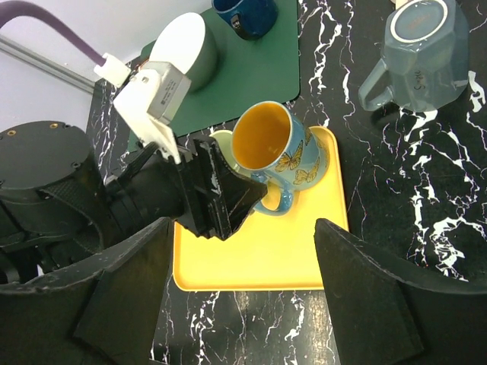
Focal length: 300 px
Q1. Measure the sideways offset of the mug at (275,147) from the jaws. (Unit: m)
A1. 0.041 metres right

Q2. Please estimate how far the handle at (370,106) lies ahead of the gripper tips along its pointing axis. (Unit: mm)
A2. 232 millimetres

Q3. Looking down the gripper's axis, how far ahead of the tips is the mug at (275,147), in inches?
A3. 8.6 inches

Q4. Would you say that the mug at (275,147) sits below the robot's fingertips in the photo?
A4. No

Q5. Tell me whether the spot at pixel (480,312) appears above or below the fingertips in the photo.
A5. Below

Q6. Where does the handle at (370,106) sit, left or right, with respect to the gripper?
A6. Right

